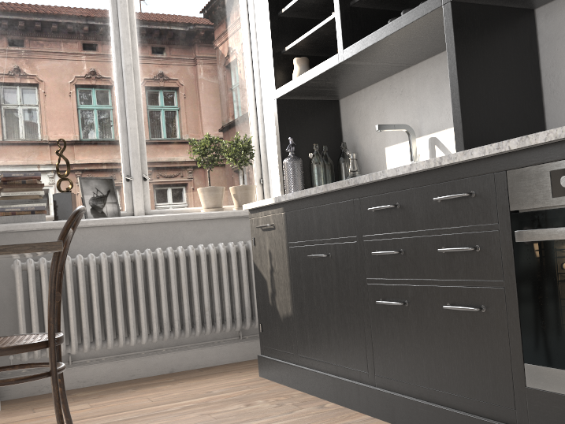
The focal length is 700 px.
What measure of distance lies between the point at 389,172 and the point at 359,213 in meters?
0.32

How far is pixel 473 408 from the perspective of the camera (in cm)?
217

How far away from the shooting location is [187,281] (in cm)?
434

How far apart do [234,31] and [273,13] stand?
3.01 ft

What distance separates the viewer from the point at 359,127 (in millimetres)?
3920

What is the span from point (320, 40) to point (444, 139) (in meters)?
0.97

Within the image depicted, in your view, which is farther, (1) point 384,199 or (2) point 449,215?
(1) point 384,199

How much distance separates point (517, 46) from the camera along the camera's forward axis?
2.59m

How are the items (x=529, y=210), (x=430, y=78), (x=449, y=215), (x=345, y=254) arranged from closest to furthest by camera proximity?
1. (x=529, y=210)
2. (x=449, y=215)
3. (x=345, y=254)
4. (x=430, y=78)

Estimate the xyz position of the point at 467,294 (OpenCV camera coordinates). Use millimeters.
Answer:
(585, 260, 2172)

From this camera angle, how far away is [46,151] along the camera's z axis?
14.1 ft

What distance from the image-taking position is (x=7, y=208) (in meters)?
3.94

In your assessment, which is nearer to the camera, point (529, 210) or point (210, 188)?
point (529, 210)

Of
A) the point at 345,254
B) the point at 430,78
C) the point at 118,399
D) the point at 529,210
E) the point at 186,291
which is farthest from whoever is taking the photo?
the point at 186,291

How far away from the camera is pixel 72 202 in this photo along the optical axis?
4123mm

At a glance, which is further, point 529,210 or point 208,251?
point 208,251

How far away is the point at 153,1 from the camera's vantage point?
183 inches

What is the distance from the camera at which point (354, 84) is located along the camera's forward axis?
373 centimetres

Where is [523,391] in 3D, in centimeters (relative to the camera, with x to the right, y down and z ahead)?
(69, 52, 196)

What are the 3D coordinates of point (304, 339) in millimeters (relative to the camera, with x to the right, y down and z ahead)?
(105, 604, 3309)

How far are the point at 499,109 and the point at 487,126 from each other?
0.29ft

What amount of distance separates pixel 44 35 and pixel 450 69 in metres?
2.81

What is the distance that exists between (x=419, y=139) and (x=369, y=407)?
4.42ft
